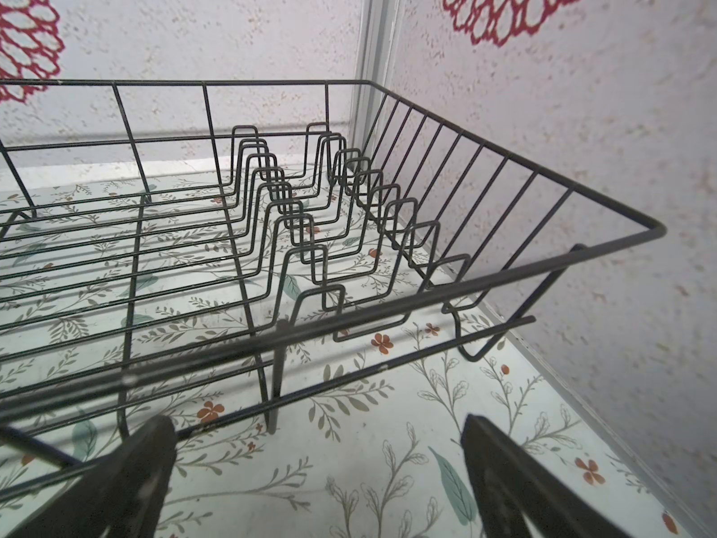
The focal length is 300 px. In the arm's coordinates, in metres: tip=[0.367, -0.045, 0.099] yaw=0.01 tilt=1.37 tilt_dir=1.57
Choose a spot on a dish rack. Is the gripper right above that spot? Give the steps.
Dish rack: at (14, 232)
Spot straight below the gripper: (311, 522)
Error right in the picture: about -0.298 m
Error up in the picture: about 0.213 m
Picture right, in the arm's axes = (cos(yaw), sin(yaw)) = (cos(0.01), sin(0.01)) = (1.000, 0.010)
Picture up, in the arm's axes = (-sin(yaw), cos(yaw)) = (-0.010, 1.000)
Move = error right * picture right + error up * picture up = -0.298 * (1.000, 0.010) + 0.213 * (-0.010, 1.000) = (-0.300, 0.210) m
New position = tip + move = (0.367, -0.045) + (-0.300, 0.210) = (0.067, 0.165) m
Distance to move = sqrt((-0.300)^2 + 0.210^2) = 0.366 m
Lined up (within 0.02 m)? 0.366 >= 0.02, so no
